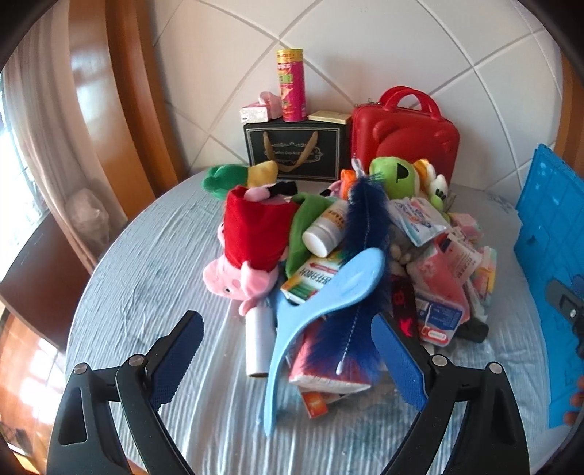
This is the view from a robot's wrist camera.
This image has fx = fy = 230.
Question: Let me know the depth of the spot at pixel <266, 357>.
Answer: 0.270 m

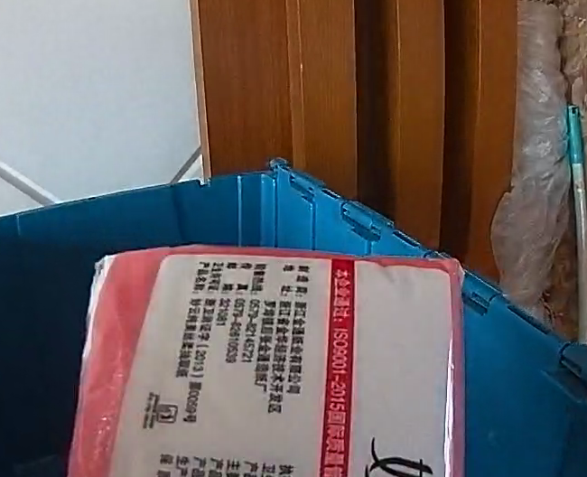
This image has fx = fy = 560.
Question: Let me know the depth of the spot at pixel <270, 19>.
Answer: 0.718 m

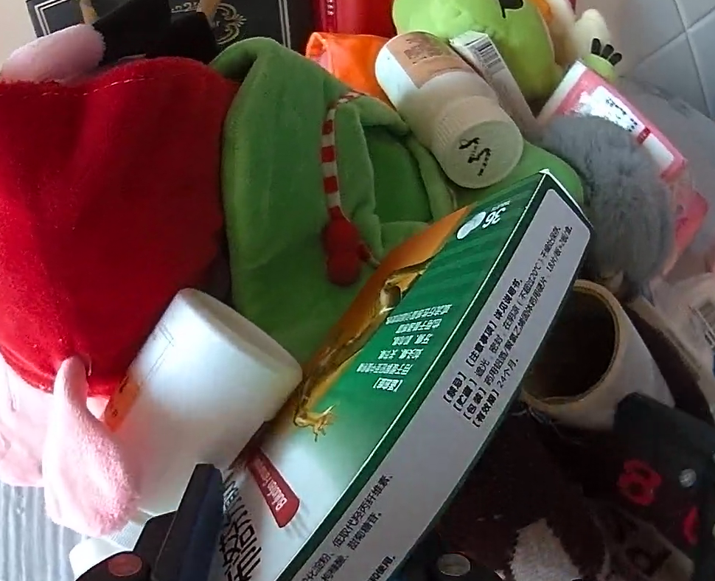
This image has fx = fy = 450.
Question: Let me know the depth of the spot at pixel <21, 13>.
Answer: 0.393 m

